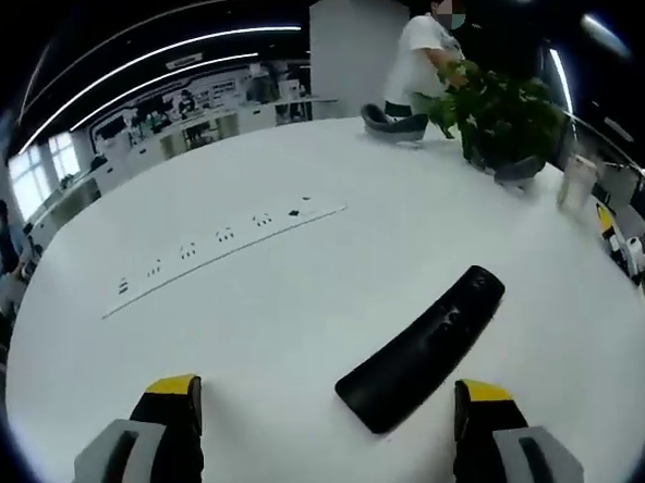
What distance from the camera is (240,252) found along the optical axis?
0.204 meters

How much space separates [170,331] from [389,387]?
0.159 m

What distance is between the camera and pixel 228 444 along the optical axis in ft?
0.269

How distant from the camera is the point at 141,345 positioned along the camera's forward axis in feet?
0.415

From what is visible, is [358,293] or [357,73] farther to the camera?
[357,73]

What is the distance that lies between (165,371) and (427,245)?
0.801 feet

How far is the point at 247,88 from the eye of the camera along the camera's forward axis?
185.7 centimetres

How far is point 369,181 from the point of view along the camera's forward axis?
0.308 metres

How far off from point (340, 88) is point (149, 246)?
2124 mm

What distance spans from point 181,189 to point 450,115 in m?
0.548

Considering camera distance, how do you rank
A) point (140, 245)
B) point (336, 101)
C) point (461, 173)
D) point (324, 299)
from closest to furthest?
point (324, 299) < point (140, 245) < point (461, 173) < point (336, 101)

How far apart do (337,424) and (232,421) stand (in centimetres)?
6.0

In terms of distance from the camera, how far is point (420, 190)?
0.289 metres

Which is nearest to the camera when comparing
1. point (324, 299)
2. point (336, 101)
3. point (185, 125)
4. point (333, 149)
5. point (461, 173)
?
point (324, 299)

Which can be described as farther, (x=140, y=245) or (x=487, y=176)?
(x=487, y=176)

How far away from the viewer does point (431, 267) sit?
0.180 metres

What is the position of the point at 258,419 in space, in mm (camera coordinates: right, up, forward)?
(-37, -97, 96)

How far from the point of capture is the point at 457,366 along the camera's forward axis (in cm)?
11.1

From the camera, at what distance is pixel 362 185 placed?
11.74 inches

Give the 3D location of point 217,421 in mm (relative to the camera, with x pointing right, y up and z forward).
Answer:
(-63, -102, 92)

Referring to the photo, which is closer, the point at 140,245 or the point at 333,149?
the point at 140,245

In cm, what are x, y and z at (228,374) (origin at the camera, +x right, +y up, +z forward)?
(-6.0, -8.1, 11.7)

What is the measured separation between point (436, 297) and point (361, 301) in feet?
0.195
